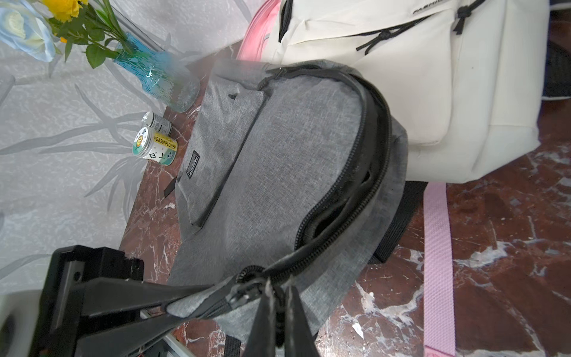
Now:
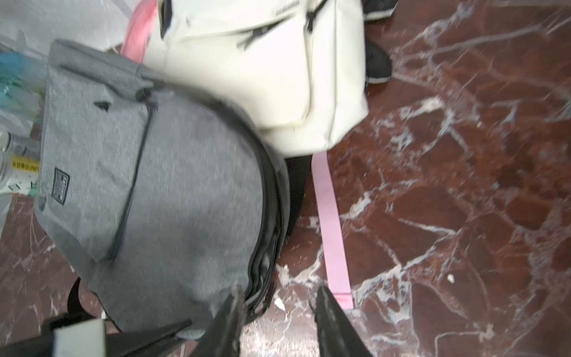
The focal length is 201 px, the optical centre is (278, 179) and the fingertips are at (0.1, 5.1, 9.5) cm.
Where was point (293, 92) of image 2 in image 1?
[427, 107]
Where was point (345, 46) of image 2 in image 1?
[514, 53]
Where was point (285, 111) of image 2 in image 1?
[412, 129]
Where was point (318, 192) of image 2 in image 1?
[428, 224]
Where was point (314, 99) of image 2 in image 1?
[456, 119]
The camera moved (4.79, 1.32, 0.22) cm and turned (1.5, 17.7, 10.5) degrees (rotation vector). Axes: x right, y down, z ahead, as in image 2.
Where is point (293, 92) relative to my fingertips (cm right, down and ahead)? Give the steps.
Same point in image 1: (427, 107)
Lens distortion: small
With the camera's turn undone = (427, 107) rotated by (-1.5, -17.7, -10.5) degrees = (334, 106)
Disparity in x = 334 - 293 = 41 px
Pixels from centre = 334 - 278 = 56 px
Depth = (focal length * move right - pixels from centre * move ahead) / disparity = (201 * 4.79 - 56 * 0.22) / 41 = (962.79 - 12.32) / 41 = 950.47 / 41 = 23.2 cm
Right of the camera ~ 1.7 cm
Down from the camera ~ -9.4 cm
From the fingertips = (right, down, depth) - fingertips = (1.7, -9.4, 23.2) - (0.1, 5.1, 9.5) = (1.6, -14.5, 13.7) cm
Between the fingers? no
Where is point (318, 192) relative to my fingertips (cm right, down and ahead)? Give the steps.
Same point in image 1: (428, 224)
Lens distortion: small
With the camera's turn undone = (428, 224) rotated by (-1.5, -17.7, -10.5) degrees = (353, 203)
Disparity in x = 353 - 318 = 35 px
Pixels from centre = 353 - 278 = 75 px
Depth = (focal length * move right - pixels from centre * move ahead) / disparity = (201 * 4.79 - 75 * 0.22) / 35 = (962.79 - 16.5) / 35 = 946.29 / 35 = 27.0 cm
Right of the camera ~ 5.3 cm
Down from the camera ~ 1.5 cm
From the fingertips = (right, down, depth) - fingertips = (5.3, 1.5, 27.0) - (0.1, 5.1, 9.5) = (5.2, -3.6, 17.5) cm
Between the fingers? no
